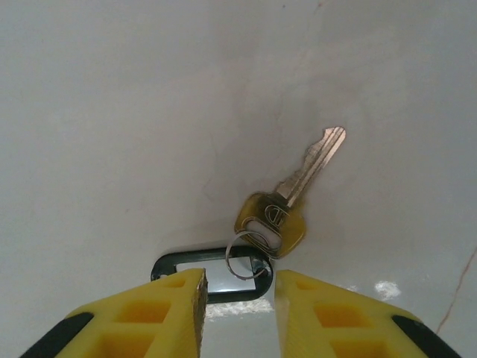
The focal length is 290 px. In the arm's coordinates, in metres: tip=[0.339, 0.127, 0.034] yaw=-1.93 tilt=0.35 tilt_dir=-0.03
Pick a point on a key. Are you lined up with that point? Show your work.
Key: pixel (270, 214)
Where the gripper would land: (246, 260)
Gap right in the picture ≈ 0.008 m
Gap up in the picture ≈ 0.018 m
Picture right, in the arm's axes = (cos(yaw), sin(yaw)) = (cos(-1.93), sin(-1.93)) = (-0.352, -0.936)
Picture up, in the arm's axes = (-sin(yaw), cos(yaw)) = (0.936, -0.352)
Move = gap right × picture right + gap up × picture up = 0.008 × (-0.352, -0.936) + 0.018 × (0.936, -0.352) = (0.014, -0.014) m
Goal = tip + move = (0.339, 0.127) + (0.014, -0.014) = (0.353, 0.113) m
Length of the move = √(0.014² + (-0.014)²) = 0.01980 m
Lined up (within 0.02 m)? 0.01980 < 0.02, so yes
